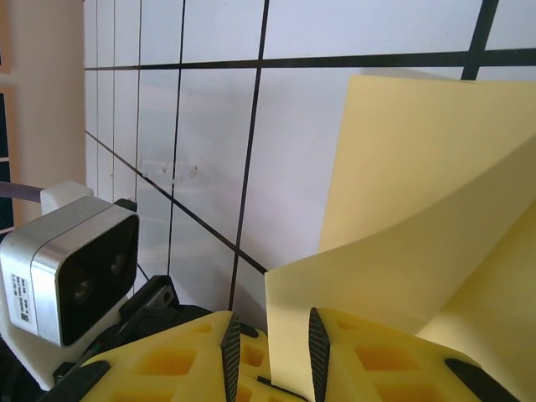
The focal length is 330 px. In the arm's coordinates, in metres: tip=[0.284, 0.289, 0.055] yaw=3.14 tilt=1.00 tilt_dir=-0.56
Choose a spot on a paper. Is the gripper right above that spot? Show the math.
Paper: at (441, 161)
Going straight down, the gripper lands at: (370, 298)
Error right in the picture: about 0.029 m
Error up in the picture: about 0.045 m
Picture right, in the arm's axes = (cos(yaw), sin(yaw)) = (cos(3.14), sin(3.14)) = (-1.000, 0.002)
Picture up, in the arm's axes = (-sin(yaw), cos(yaw)) = (-0.002, -1.000)
Move = error right * picture right + error up * picture up = 0.029 * (-1.000, 0.002) + 0.045 * (-0.002, -1.000) = (-0.029, -0.045) m
Goal = tip + move = (0.284, 0.289) + (-0.029, -0.045) = (0.255, 0.244) m
Length of the move = sqrt((-0.029)^2 + (-0.045)^2) = 0.054 m
Lined up (within 0.02 m)? 0.054 >= 0.02, so no
